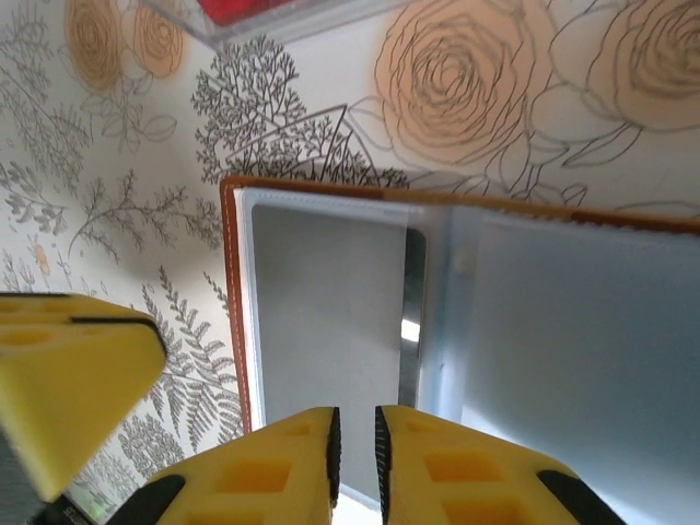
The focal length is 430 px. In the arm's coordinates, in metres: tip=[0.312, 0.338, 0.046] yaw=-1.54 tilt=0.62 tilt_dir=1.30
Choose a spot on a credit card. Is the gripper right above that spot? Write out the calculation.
Credit card: pixel (413, 283)
Spot straight below the gripper: (405, 380)
Gap right in the picture ≈ 0.002 m
Gap up in the picture ≈ 0.027 m
Picture right, in the arm's axes = (cos(yaw), sin(yaw)) = (cos(-1.54), sin(-1.54)) = (0.031, -1.000)
Picture up, in the arm's axes = (-sin(yaw), cos(yaw)) = (1.000, 0.031)
Move = gap right · picture right + gap up · picture up = 0.002 · (0.031, -1.000) + 0.027 · (1.000, 0.031) = (0.027, -0.001) m
New position = tip + move = (0.312, 0.338) + (0.027, -0.001) = (0.339, 0.337) m
Distance to move = √(0.027² + (-0.001)²) = 0.027 m
Lined up (within 0.02 m)? 0.027 ≥ 0.02, so no
